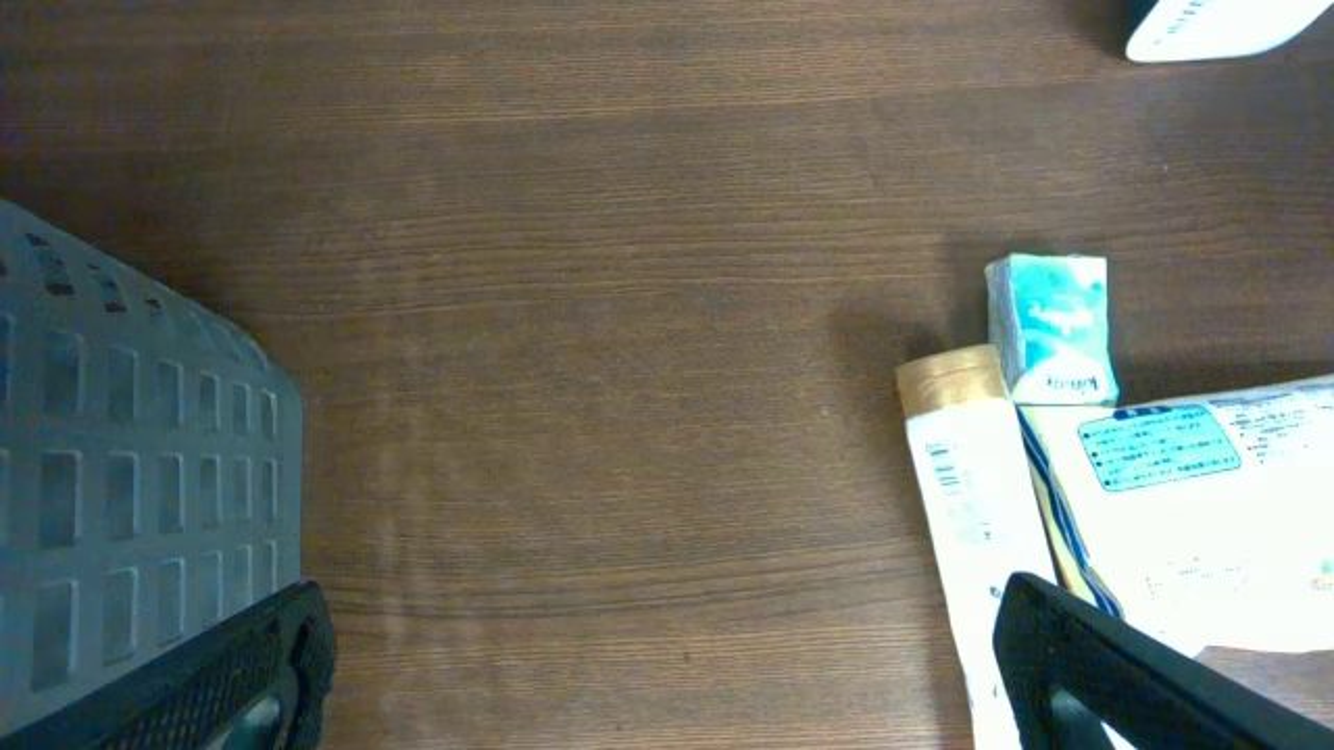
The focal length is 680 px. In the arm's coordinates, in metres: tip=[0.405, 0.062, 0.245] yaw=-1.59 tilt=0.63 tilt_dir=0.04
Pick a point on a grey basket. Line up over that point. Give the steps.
Grey basket: at (151, 405)
Going straight down, the gripper lands at: (688, 527)
Offset right in the image ≈ -0.182 m
Offset up in the image ≈ 0.045 m
Image right, in the arm's axes = (cos(yaw), sin(yaw)) = (cos(-1.59), sin(-1.59)) = (-0.019, -1.000)
Image up, in the arm's axes = (-sin(yaw), cos(yaw)) = (1.000, -0.019)
Move = offset right × image right + offset up × image up = -0.182 × (-0.019, -1.000) + 0.045 × (1.000, -0.019) = (0.048, 0.181) m
Target = tip + move = (0.405, 0.062) + (0.048, 0.181) = (0.453, 0.243) m
Length of the move = √(0.048² + 0.181²) = 0.187 m
Lined up before the move (within 0.02 m)? 0.187 ≥ 0.02, so no
